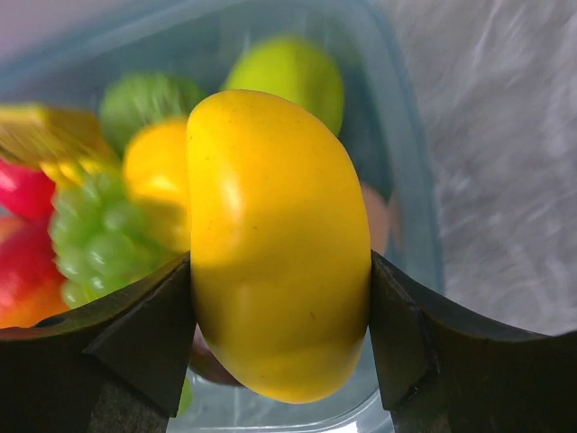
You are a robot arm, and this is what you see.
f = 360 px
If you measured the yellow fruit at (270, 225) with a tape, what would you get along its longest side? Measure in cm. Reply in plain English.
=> 10.6 cm, roughly.
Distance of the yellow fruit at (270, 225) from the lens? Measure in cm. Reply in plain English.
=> Looks like 10.5 cm.
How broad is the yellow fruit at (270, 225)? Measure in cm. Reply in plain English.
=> I'd estimate 6.0 cm.
